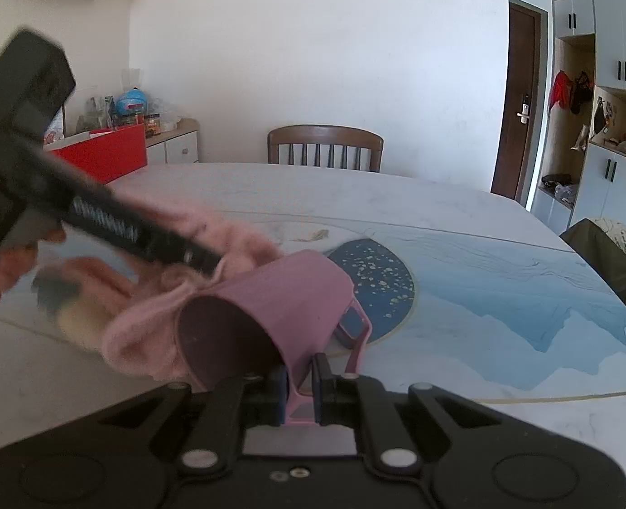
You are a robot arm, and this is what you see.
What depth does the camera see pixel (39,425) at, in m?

approx. 0.140m

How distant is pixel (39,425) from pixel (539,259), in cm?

approx. 54.7cm

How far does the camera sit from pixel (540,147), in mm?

approx. 2400mm

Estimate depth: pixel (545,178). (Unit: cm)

approx. 248.8cm

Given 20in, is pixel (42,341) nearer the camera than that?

yes

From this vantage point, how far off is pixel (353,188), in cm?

approx. 57.6cm

